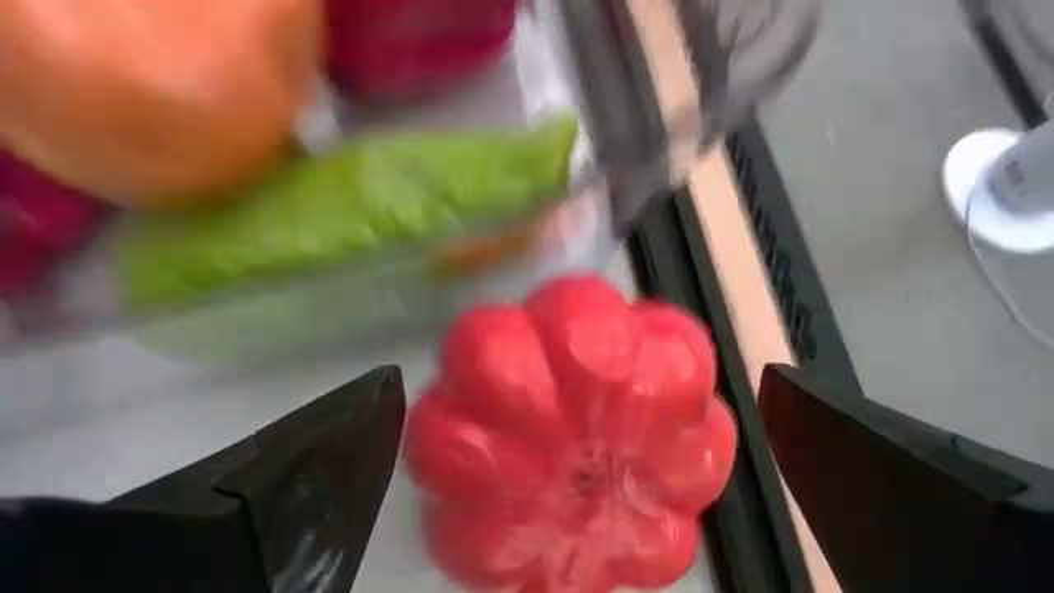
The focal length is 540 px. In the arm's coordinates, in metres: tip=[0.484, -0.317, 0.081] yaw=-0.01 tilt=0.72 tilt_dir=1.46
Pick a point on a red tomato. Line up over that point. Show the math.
Red tomato: pixel (573, 432)
Going straight down, the gripper lands at: (584, 391)
Offset right in the image ≈ -0.004 m
Offset up in the image ≈ -0.009 m
Image right, in the arm's axes = (cos(yaw), sin(yaw)) = (cos(-0.01), sin(-0.01)) = (1.000, -0.010)
Image up, in the arm's axes = (-sin(yaw), cos(yaw)) = (0.010, 1.000)
Move = offset right × image right + offset up × image up = -0.004 × (1.000, -0.010) + (-0.009) × (0.010, 1.000) = (-0.004, -0.009) m
New position = tip + move = (0.484, -0.317) + (-0.004, -0.009) = (0.480, -0.326) m
Distance to move = √((-0.004)² + (-0.009)²) = 0.010 m
Lined up before the move (within 0.02 m)? 0.010 < 0.02, so yes
